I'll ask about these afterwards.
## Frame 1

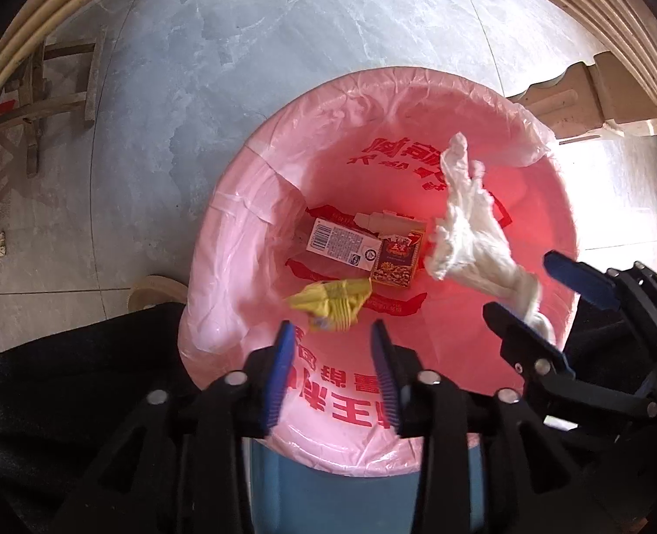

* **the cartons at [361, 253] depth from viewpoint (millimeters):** 317
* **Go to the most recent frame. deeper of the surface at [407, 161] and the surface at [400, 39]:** surface at [400, 39]
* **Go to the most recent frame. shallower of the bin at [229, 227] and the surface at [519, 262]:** bin at [229, 227]
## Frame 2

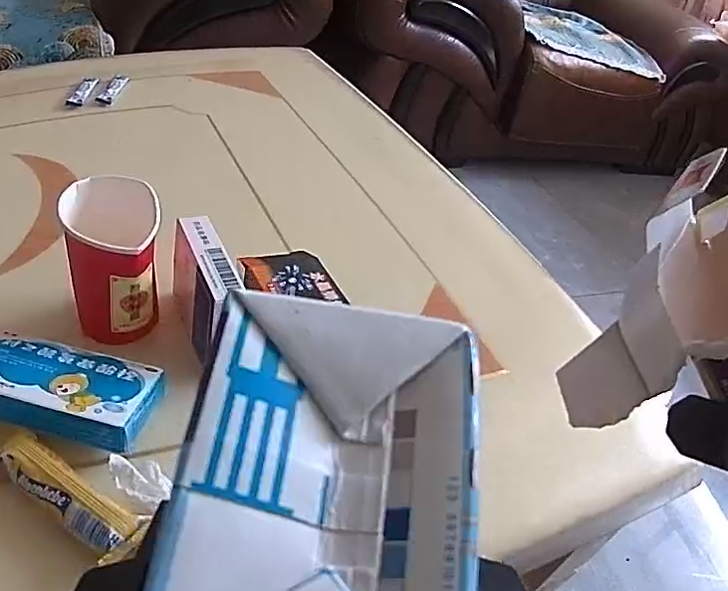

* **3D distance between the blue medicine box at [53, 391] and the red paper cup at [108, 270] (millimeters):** 72
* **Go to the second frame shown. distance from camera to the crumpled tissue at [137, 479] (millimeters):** 273
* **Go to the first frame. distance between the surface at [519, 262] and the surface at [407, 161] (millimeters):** 135
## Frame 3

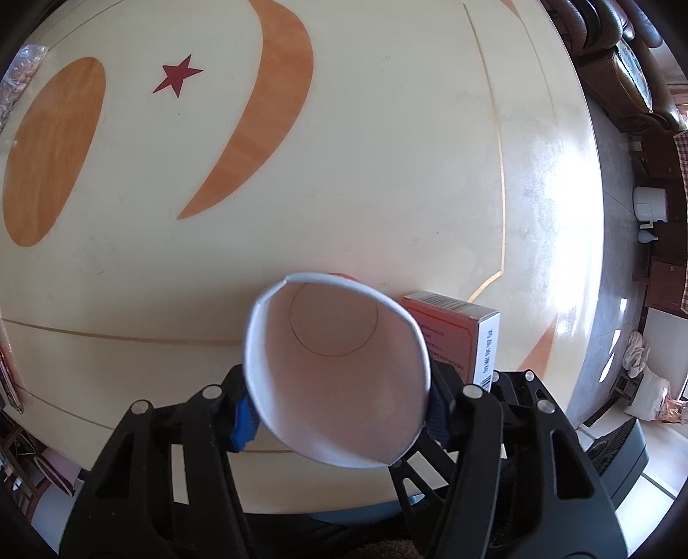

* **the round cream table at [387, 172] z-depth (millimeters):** 156
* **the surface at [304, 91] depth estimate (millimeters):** 138
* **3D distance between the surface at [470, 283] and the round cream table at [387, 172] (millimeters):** 98
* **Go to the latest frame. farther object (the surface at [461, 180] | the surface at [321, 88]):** surface at [461, 180]
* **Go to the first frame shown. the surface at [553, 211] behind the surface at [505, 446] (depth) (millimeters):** 93
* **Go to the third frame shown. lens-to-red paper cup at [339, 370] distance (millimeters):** 141
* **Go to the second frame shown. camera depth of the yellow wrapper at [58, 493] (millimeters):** 249
